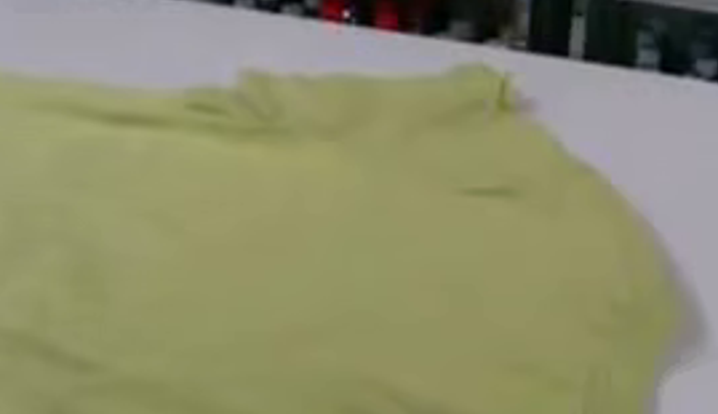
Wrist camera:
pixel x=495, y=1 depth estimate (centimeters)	125
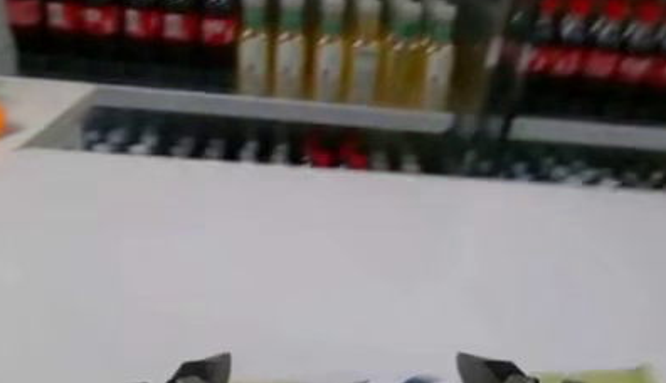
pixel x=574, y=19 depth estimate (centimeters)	111
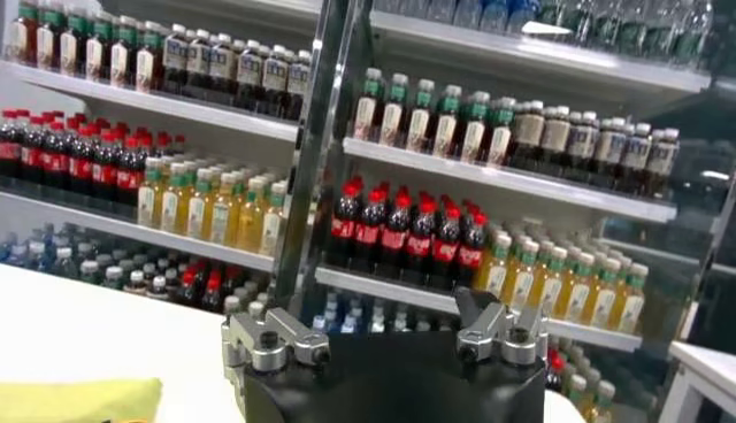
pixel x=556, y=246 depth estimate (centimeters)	107
